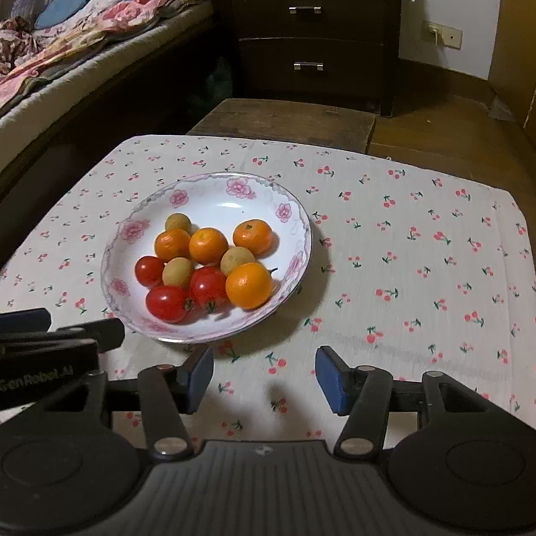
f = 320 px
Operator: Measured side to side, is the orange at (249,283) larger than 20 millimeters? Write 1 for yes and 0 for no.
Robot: 1
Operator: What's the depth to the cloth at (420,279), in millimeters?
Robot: ~250 millimeters
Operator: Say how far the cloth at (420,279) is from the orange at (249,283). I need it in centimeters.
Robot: ~14.7 centimeters
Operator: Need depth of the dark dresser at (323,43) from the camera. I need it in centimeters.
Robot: ~75.4 centimeters
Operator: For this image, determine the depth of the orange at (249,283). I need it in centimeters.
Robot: ~22.6 centimeters
